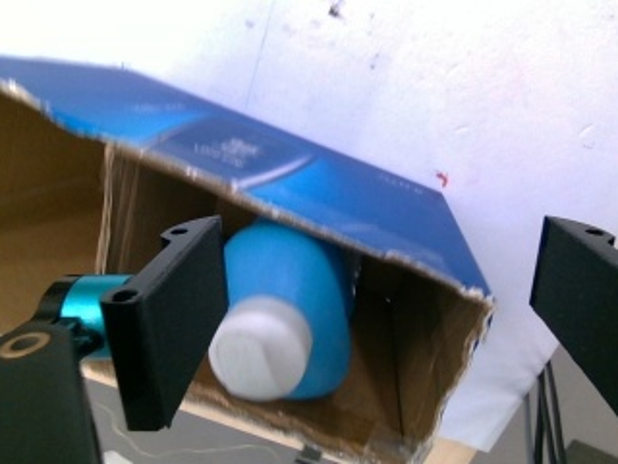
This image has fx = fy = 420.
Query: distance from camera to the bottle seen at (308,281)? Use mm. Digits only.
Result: 153
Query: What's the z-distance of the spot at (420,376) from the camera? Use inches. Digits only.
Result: 8.2
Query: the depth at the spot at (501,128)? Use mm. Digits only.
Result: 282
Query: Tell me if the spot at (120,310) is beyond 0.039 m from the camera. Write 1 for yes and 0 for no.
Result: 1
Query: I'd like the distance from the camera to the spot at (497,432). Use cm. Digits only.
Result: 36.9
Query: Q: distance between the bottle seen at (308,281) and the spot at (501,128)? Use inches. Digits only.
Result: 8.2
